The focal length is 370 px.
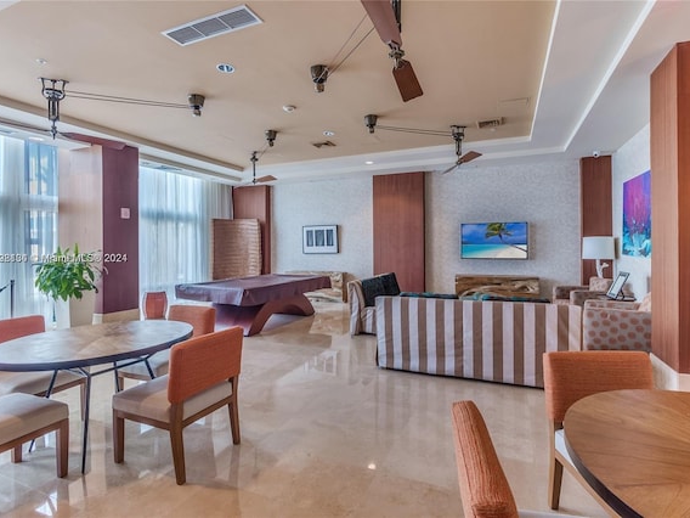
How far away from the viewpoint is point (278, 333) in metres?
5.58

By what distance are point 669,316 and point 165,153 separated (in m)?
6.90

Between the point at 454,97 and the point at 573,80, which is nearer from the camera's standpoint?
the point at 573,80

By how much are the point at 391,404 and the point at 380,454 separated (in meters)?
0.75

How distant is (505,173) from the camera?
693 cm

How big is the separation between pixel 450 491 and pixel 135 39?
12.8 ft

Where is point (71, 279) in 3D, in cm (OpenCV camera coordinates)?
(-333, 24, 469)

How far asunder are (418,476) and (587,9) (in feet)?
9.90

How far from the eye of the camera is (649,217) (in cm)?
408

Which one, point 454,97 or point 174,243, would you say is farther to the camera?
point 174,243

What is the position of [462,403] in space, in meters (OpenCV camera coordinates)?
(0.35, 0.43, 1.11)

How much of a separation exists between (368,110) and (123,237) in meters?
4.27

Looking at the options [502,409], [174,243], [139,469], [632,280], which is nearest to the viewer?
[139,469]

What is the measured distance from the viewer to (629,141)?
16.1 ft

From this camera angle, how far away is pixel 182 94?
4.13 metres

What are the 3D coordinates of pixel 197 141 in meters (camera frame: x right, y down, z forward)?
(-2.33, -1.86, 6.03)

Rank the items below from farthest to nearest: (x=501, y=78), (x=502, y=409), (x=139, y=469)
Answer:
(x=501, y=78)
(x=502, y=409)
(x=139, y=469)

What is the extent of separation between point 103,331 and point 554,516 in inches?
112

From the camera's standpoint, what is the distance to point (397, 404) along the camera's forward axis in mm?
3075

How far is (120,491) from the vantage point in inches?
80.7

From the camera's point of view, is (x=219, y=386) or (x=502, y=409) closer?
(x=219, y=386)

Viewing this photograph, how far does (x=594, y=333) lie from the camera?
2.83 m

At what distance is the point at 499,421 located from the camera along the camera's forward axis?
8.99ft
